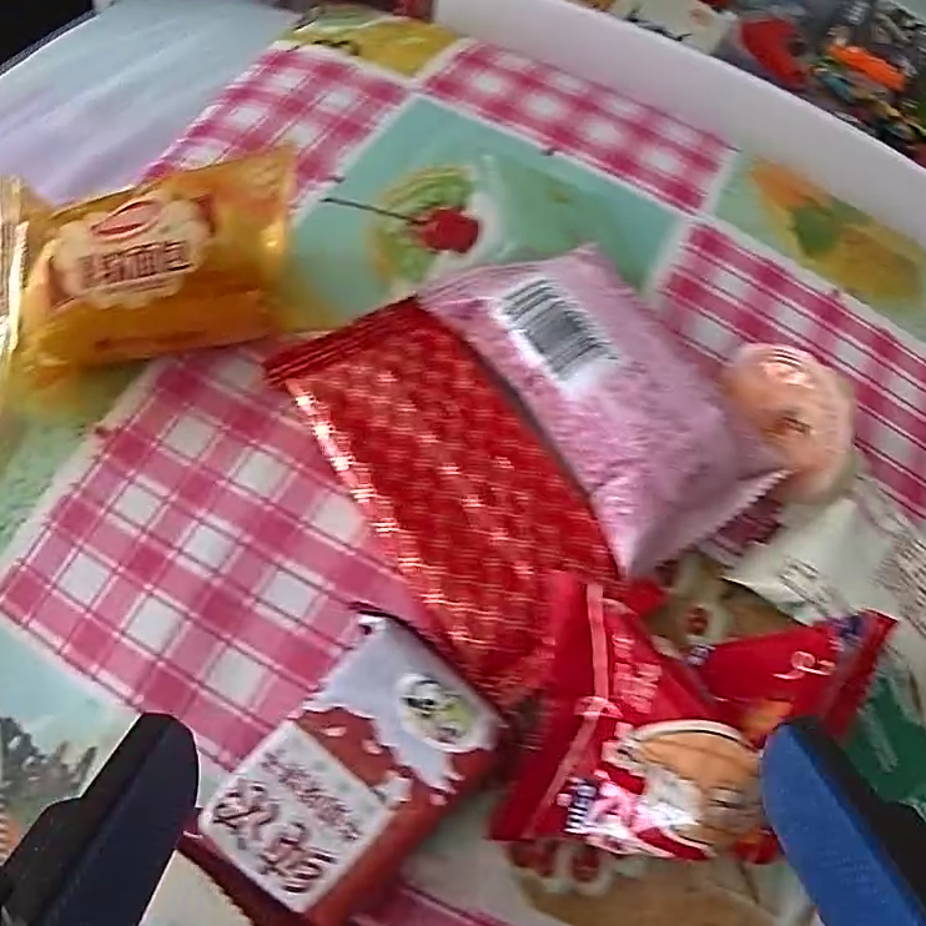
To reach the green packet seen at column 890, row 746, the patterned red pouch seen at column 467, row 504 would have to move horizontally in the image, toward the right.
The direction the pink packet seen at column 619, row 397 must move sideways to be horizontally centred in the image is left.
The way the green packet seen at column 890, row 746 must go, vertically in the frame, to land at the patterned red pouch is up.
